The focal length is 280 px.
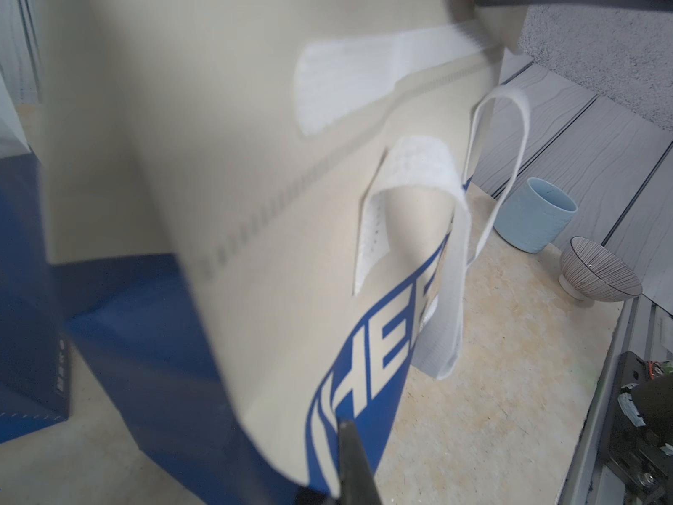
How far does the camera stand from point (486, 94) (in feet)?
0.383

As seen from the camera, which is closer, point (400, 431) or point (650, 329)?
point (400, 431)

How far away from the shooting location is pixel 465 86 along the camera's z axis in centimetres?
10.1

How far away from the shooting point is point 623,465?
28.3cm

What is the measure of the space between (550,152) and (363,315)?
0.671 meters

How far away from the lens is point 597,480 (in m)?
0.272

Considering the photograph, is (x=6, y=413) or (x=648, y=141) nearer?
(x=6, y=413)

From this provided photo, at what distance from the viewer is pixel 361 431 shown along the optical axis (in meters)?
0.088

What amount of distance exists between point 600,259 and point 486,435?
39.1 cm

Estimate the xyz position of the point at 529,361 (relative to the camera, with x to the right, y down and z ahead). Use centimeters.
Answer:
(23.5, 12.5, 34.7)

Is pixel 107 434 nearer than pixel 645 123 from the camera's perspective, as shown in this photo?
Yes

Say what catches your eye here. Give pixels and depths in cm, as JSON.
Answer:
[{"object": "hook-and-loop strip", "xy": [372, 73], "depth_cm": 5.9}]

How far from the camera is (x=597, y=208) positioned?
1.811 ft

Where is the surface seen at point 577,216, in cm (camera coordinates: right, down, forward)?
(47.2, -6.6, 57.3)

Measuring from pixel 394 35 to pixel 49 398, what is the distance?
9.51 inches

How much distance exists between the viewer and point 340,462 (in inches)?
2.64

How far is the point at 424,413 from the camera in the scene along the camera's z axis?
25.9 cm

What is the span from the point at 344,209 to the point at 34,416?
8.69 inches
